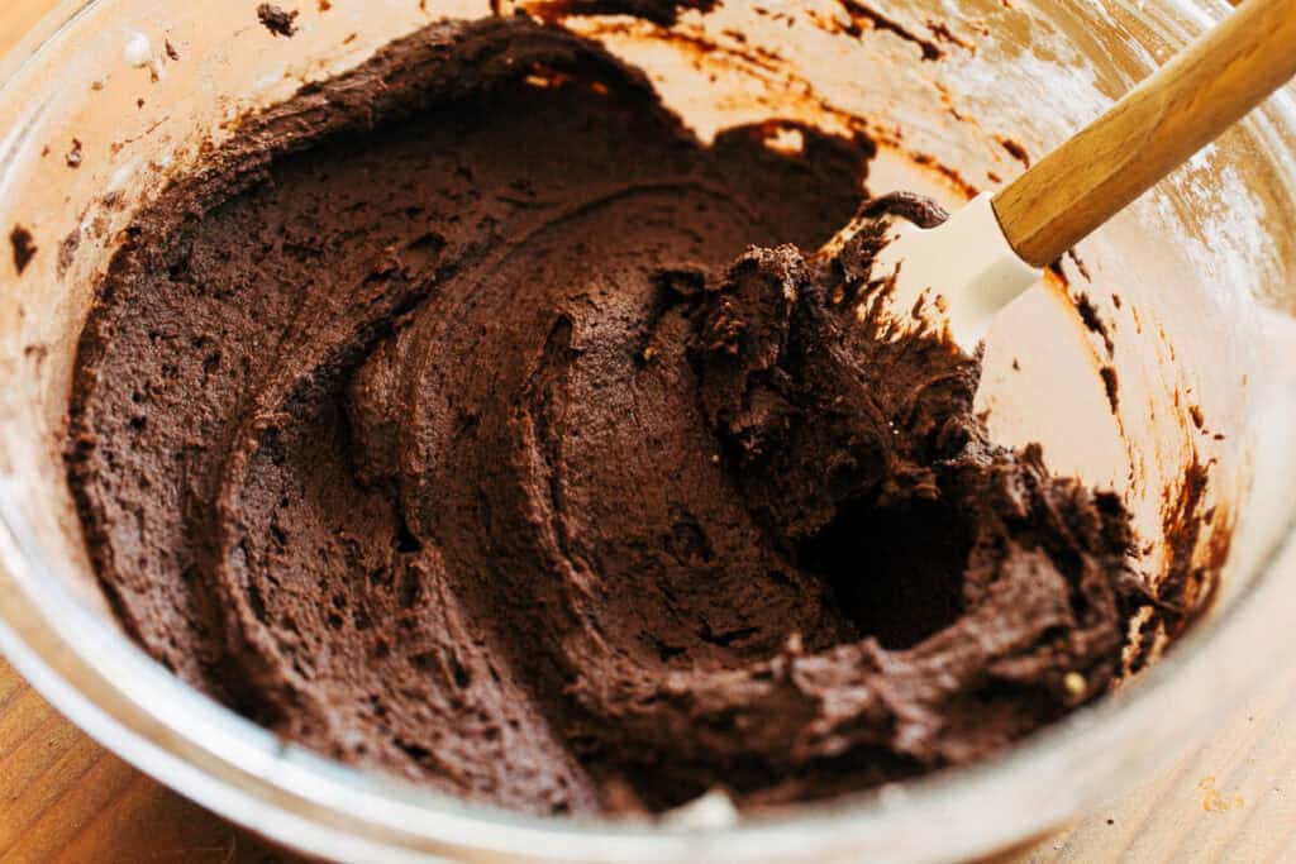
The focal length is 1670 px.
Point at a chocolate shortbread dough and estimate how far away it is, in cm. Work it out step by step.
Position in the image: (565, 454)
Endpoints: (99, 300), (1118, 641)
Span in the image = sqrt((1118 - 99)^2 + (641 - 300)^2) = 1075 px
Real span ≈ 20.5 cm
Depth = focal length * real span / span in the image = 1670 * 20.5 / 1075 = 31.8 cm
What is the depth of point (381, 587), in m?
0.306
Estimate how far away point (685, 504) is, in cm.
32.1
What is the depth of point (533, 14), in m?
0.376
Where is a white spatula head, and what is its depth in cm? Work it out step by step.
Position in the image: (943, 275)
Endpoints: (827, 252), (1037, 270)
Span in the image = sqrt((1037 - 827)^2 + (270 - 252)^2) = 211 px
Real span ≈ 4.1 cm
Depth = focal length * real span / span in the image = 1670 * 4.1 / 211 = 32.5 cm
